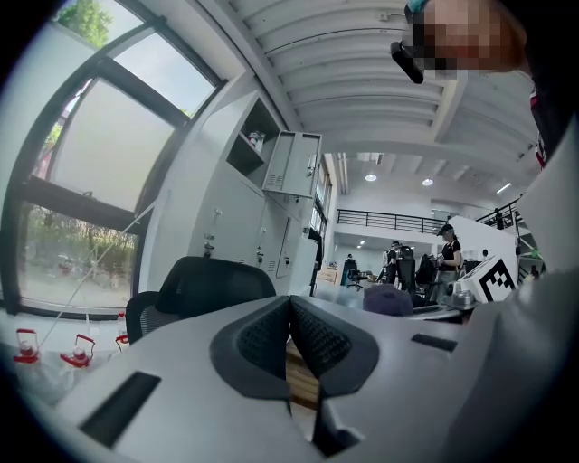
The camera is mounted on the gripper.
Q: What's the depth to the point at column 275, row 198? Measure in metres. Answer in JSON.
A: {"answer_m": 0.80}
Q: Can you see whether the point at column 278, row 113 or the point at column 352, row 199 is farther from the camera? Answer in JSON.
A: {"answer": "point at column 352, row 199"}
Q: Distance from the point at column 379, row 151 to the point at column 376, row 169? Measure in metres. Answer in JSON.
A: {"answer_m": 5.13}
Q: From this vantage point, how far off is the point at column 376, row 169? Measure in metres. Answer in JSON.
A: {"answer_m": 5.52}
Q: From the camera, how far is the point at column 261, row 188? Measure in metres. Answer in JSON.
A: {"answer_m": 0.69}
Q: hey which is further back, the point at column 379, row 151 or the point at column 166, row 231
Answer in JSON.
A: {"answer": "point at column 379, row 151"}
